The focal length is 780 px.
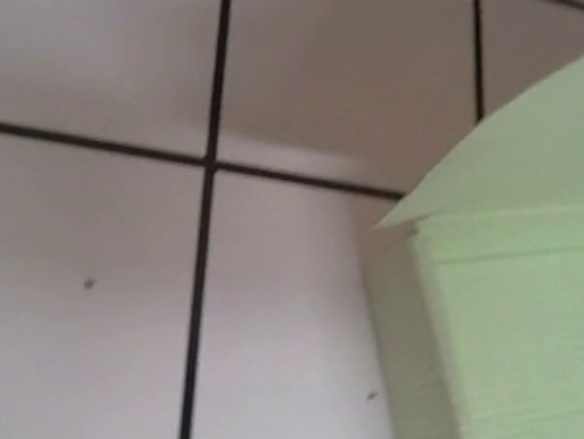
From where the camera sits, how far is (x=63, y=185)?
0.234m

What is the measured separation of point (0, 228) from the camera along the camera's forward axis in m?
0.225

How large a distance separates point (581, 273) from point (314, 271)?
104 millimetres

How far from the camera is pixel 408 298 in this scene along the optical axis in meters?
0.229

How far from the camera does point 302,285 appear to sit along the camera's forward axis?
0.814 ft

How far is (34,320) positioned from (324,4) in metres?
0.151

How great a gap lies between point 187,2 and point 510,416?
0.177m

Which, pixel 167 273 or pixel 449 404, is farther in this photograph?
pixel 167 273

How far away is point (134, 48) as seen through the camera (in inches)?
10.03

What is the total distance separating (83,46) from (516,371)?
180 millimetres

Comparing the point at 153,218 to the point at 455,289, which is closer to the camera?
the point at 153,218

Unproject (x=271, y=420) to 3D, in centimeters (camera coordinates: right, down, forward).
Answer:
(-0.6, 6.0, 23.2)

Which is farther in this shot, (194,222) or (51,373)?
(194,222)

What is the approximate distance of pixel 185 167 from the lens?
248 millimetres

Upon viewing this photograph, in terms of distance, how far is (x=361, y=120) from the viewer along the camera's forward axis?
0.898ft

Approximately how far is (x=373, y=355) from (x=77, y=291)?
0.309 ft

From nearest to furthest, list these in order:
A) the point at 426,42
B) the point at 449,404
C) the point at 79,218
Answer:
the point at 449,404 → the point at 79,218 → the point at 426,42

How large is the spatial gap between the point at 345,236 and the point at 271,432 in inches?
2.70

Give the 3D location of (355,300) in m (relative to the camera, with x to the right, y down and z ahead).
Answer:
(0.021, 0.027, 0.252)

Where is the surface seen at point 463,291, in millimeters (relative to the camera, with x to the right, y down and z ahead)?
(59, 25, 265)

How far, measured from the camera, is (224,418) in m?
0.228

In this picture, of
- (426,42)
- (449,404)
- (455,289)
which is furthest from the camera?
(426,42)

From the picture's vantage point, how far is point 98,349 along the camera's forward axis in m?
0.223
